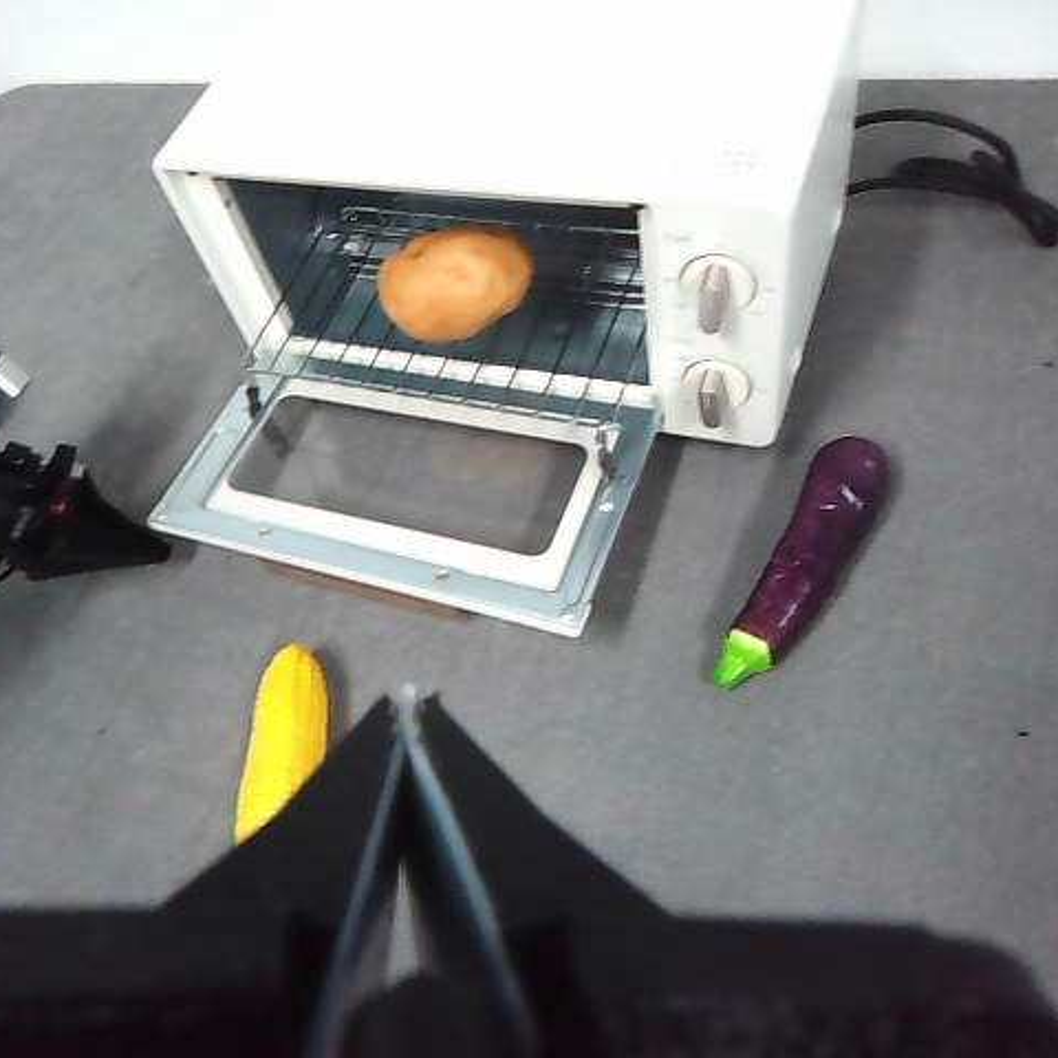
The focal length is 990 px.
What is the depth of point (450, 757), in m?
0.109
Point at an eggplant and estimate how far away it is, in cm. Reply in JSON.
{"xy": [845, 486], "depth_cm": 54.3}
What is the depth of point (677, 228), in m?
0.476
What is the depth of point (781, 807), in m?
0.498
